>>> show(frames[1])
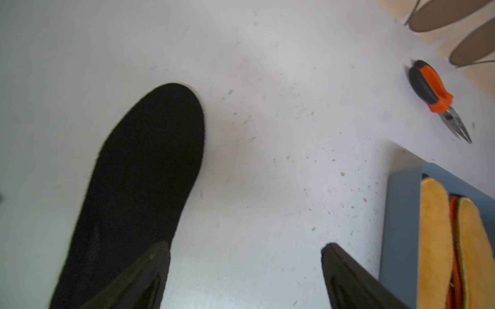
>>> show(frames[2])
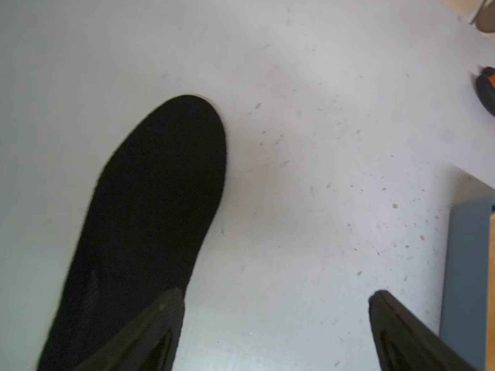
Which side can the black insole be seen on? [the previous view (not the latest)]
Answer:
left
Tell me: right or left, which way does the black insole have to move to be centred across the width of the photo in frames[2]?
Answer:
right
